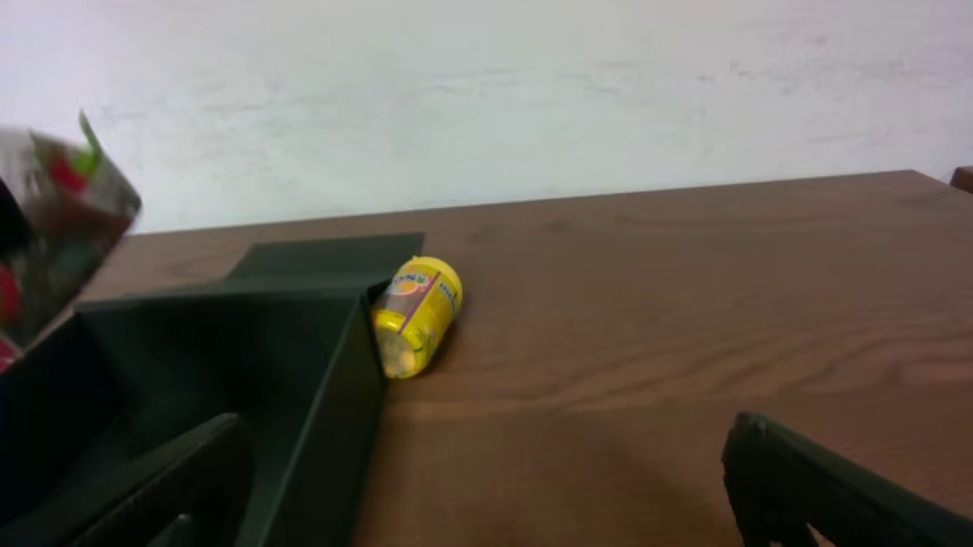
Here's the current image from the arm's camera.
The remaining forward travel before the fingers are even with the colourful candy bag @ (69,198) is 12.9 cm.
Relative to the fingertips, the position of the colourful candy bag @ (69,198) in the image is higher.
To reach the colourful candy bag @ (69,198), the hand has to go left.
